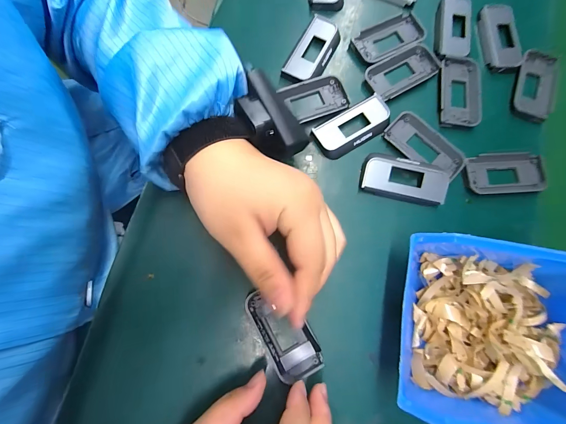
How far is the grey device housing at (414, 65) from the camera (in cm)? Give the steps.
Opposite edges: (370, 88), (434, 54)
Real size ≈ 7.2 cm
Size in the image = √((434 − 370)² + (88 − 54)²) = 72 px
Focal length ≈ 290 px
Depth = focal length × real size ÷ size in the image = 290 × 7.2 ÷ 72 = 29.0 cm
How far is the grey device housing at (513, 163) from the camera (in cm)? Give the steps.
Opposite edges: (465, 175), (544, 171)
Real size ≈ 7.4 cm
Size in the image = √((544 − 465)² + (175 − 171)²) = 79 px
Depth = focal length × real size ÷ size in the image = 290 × 7.4 ÷ 79 = 27.2 cm
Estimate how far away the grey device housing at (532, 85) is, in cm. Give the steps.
Opposite edges: (543, 53), (528, 118)
Real size ≈ 6.9 cm
Size in the image = √((543 − 528)² + (118 − 53)²) = 67 px
Depth = focal length × real size ÷ size in the image = 290 × 6.9 ÷ 67 = 29.9 cm
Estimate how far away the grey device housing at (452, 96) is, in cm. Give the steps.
Opposite edges: (461, 58), (460, 126)
Real size ≈ 6.8 cm
Size in the image = √((461 − 460)² + (126 − 58)²) = 68 px
Depth = focal length × real size ÷ size in the image = 290 × 6.8 ÷ 68 = 29.0 cm
